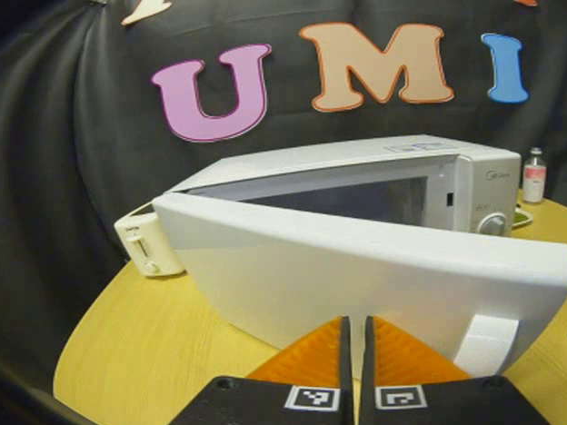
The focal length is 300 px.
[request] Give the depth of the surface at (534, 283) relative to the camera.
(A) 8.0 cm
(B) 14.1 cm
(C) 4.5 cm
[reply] A
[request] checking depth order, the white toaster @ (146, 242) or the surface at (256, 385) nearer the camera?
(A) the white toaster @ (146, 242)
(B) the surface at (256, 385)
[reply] B
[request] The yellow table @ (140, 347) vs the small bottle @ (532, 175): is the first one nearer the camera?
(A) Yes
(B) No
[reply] A
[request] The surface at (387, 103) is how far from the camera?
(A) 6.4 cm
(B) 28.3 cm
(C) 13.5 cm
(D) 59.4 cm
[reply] D
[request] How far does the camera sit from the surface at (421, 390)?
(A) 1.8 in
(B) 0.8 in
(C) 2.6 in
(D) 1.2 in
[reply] C
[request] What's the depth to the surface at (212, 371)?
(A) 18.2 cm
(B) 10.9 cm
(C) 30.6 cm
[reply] C
